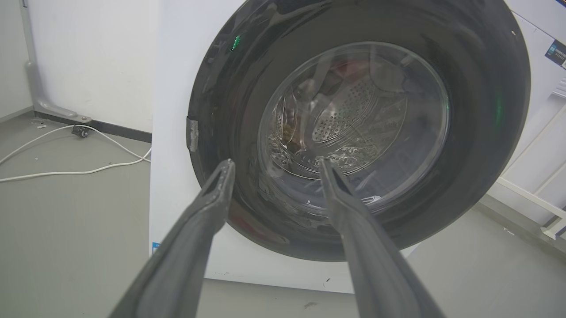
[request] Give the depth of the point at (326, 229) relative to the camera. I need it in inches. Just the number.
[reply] 16.2
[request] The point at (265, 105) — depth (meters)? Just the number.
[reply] 0.321
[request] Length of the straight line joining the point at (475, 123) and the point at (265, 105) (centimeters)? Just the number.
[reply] 30.9
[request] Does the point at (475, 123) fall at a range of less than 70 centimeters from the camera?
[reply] Yes.
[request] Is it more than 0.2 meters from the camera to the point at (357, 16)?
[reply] Yes.
